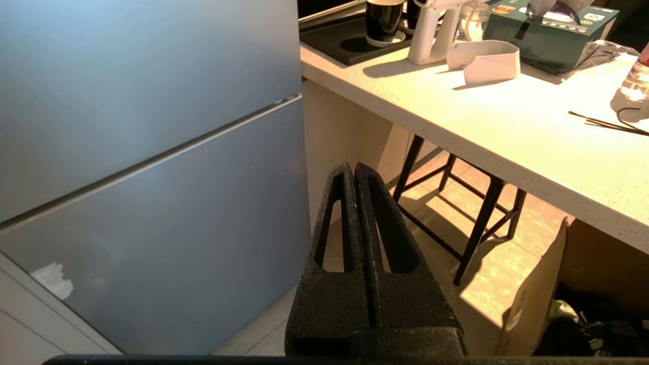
Q: I wonder if pixel column 136, row 196 is further away from the camera than pixel column 299, row 99. Return a boolean.
A: false
Q: From the camera, how far is pixel column 99, row 22? A rough figure will do.
A: ~453 millimetres
Q: what is the distance from camera to pixel column 117, row 263 minus the distance to pixel column 101, row 77
A rough figure will do.
A: ~178 millimetres
Q: Which is at a greater distance from the camera, pixel column 571, row 119 or pixel column 560, row 161?
A: pixel column 571, row 119
